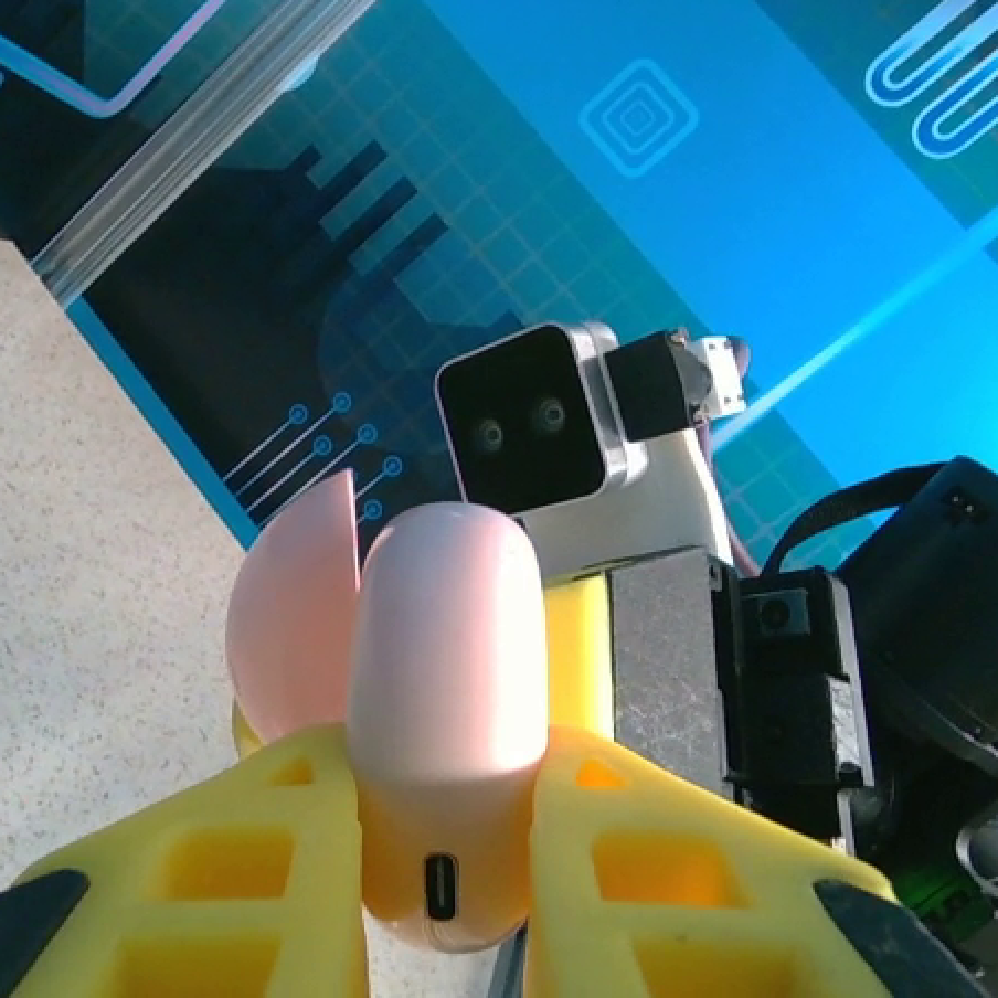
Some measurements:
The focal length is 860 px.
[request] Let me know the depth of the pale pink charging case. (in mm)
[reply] 79mm
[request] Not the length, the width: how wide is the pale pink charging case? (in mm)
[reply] 19mm
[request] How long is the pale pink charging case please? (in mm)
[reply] 44mm
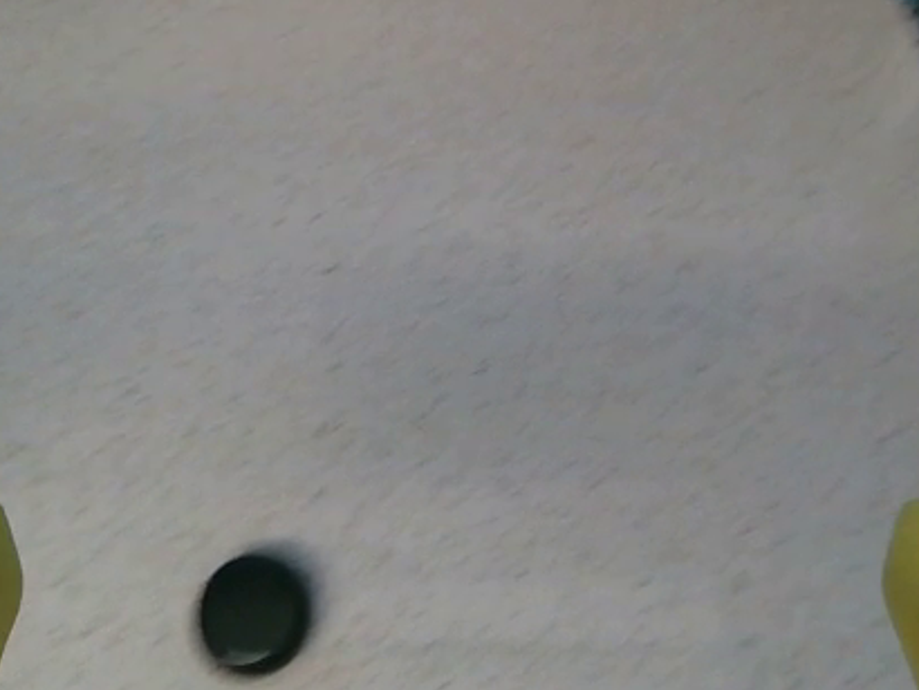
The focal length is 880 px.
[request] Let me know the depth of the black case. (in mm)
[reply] 358mm
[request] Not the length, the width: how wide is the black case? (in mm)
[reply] 47mm
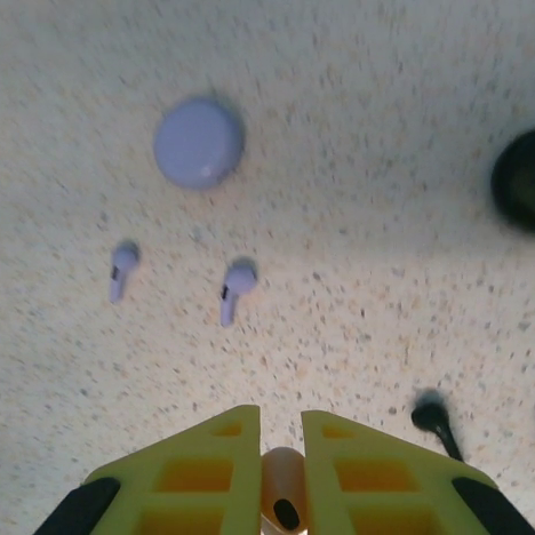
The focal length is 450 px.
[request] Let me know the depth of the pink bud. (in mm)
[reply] 92mm
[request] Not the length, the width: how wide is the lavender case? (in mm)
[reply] 48mm
